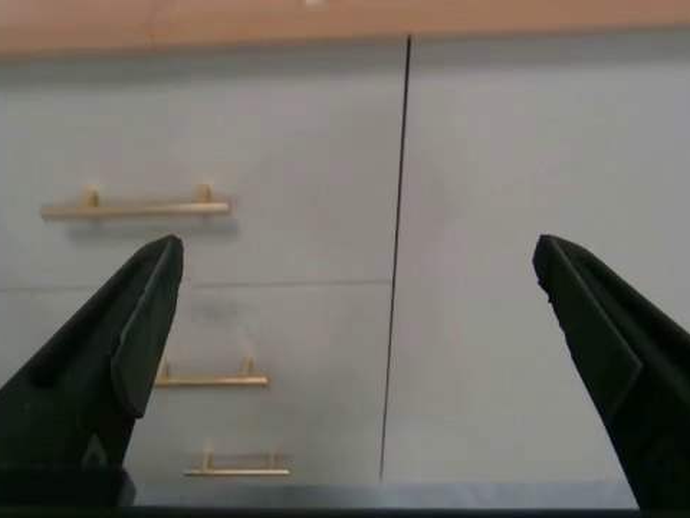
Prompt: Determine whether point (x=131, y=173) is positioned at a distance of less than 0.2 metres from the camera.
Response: no

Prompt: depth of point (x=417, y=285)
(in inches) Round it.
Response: 16 inches

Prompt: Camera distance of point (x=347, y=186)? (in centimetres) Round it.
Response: 34 centimetres

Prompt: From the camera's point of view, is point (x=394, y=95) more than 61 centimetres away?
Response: no

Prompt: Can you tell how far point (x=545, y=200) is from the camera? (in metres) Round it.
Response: 0.35 metres

